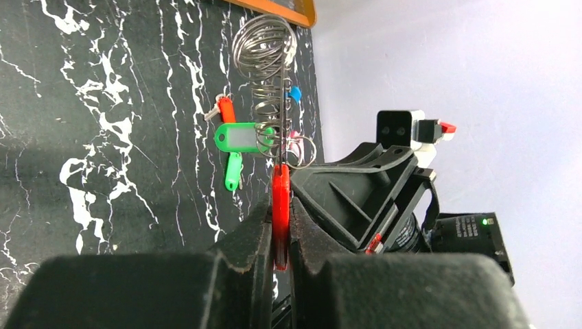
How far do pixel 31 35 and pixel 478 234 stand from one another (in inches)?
14.72

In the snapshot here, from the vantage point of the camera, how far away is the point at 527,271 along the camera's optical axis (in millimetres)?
565

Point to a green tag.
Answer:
[241,137]

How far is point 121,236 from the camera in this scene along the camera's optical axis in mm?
236

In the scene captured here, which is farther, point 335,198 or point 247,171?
point 247,171

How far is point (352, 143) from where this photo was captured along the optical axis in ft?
2.314

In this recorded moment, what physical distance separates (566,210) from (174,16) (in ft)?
2.336

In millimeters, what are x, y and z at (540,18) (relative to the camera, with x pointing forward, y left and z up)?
(545, -473, 276)

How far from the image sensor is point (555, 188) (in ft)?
1.782

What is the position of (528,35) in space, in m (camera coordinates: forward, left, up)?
(0.554, -0.459, 0.248)

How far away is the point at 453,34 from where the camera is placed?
607mm

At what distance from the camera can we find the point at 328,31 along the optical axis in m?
0.721

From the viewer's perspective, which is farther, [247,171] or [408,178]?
[247,171]

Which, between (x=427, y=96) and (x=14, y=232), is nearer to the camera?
(x=14, y=232)

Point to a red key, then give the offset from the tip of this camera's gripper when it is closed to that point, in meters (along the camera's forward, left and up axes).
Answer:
(226, 110), offset (0.216, 0.071, 0.087)

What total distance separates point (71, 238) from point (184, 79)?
18.6 centimetres

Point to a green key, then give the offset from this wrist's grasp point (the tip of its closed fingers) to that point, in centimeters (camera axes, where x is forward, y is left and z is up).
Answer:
[234,172], offset (22.0, 6.1, 1.1)

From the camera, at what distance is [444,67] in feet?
2.021

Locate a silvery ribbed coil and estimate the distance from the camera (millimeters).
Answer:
[264,68], 121 millimeters

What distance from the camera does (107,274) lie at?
3.2cm

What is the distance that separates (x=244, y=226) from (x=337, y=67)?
2.234 feet
